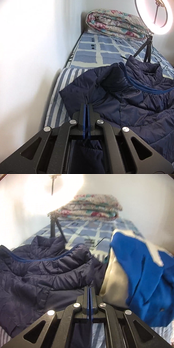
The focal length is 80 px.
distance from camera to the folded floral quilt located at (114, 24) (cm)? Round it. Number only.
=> 63
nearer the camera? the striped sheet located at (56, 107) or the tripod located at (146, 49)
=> striped sheet
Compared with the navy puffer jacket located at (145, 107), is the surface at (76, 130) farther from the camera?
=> Nope.
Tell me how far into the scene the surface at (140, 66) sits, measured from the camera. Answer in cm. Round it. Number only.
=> 30
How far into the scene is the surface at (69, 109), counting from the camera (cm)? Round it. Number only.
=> 19
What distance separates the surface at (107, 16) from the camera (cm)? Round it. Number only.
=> 56
